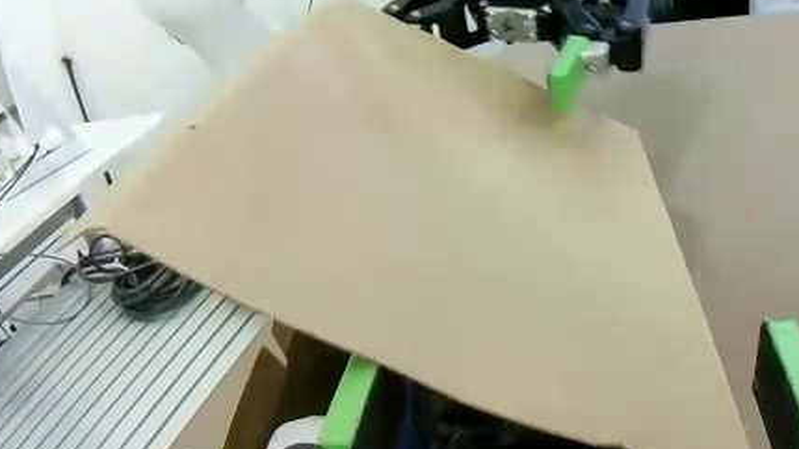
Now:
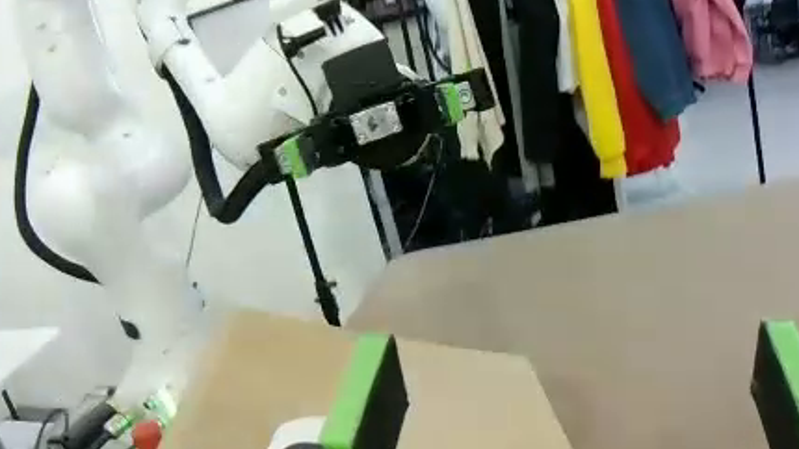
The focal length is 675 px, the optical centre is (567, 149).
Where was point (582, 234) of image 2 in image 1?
[710, 32]
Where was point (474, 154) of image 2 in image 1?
out of view
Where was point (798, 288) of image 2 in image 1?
out of view
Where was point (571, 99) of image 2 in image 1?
out of view
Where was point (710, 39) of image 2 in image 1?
out of view
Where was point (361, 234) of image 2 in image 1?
hidden
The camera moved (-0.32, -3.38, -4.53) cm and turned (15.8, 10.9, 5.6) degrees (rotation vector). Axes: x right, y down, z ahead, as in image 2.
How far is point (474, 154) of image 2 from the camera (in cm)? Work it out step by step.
Match in image 1: out of view, so can't triangulate
Depth ~ 189.1 cm
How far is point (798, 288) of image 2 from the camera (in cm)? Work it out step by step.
Match in image 1: out of view, so can't triangulate
Depth ~ 58.0 cm
